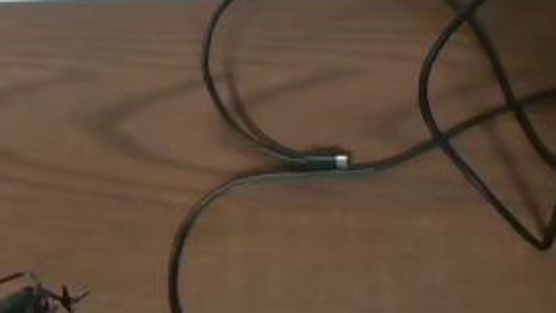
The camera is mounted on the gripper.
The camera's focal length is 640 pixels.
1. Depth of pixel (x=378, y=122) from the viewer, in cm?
Roughly 41.4 cm.
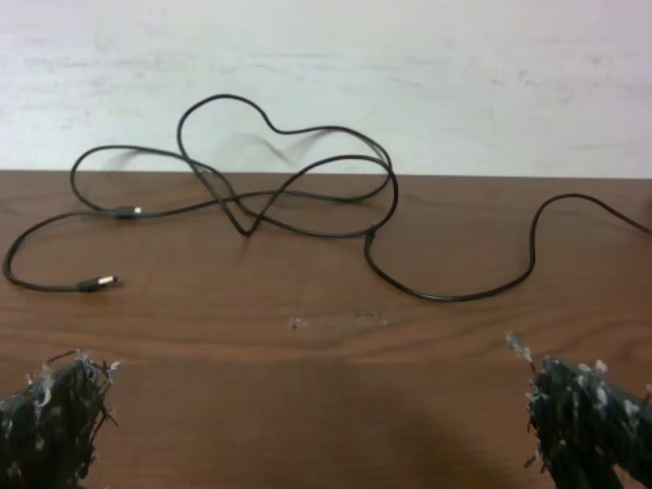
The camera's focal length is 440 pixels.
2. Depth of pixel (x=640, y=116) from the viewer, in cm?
Roughly 61.5 cm.
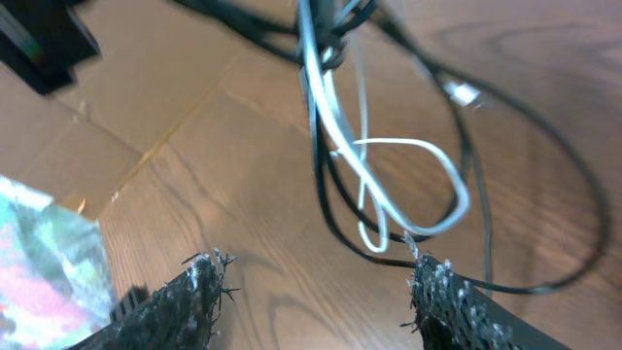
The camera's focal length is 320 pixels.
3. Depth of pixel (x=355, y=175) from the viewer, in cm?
Roughly 44.0 cm.
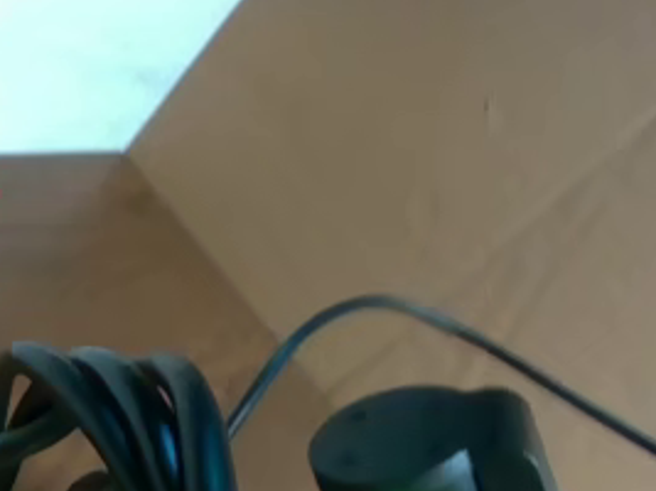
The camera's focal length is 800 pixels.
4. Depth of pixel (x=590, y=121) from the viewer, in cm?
Roughly 83.5 cm.
